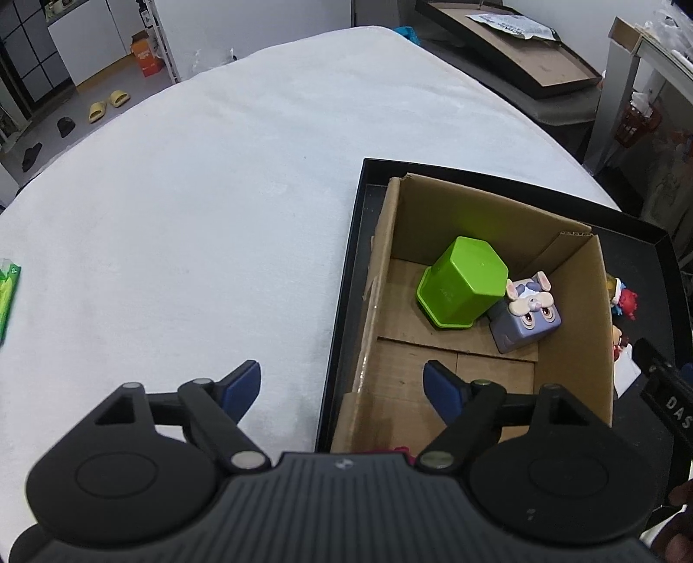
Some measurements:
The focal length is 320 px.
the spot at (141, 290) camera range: 267 millimeters
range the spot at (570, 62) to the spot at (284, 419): 988 millimeters
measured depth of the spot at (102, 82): 1430 millimeters
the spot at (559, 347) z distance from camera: 194 millimeters
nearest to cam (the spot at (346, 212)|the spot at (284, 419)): the spot at (284, 419)
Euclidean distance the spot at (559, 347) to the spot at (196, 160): 417 millimeters
